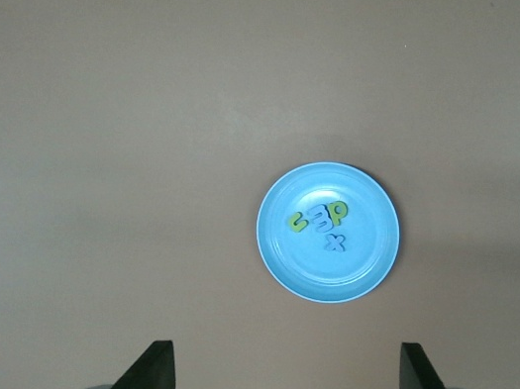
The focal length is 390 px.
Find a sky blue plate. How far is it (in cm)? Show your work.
Location: (289, 264)
Edge pixels: (257, 232), (400, 232)
Size in pixels = 400 - 257 = 143 px
Actual size ≈ 20.2 cm
Distance from the camera = focal length * actual size / size in pixels = 390 * 20.2 / 143 = 55.1 cm
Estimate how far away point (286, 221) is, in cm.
55.8
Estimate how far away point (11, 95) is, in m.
0.622
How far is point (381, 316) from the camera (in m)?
0.563
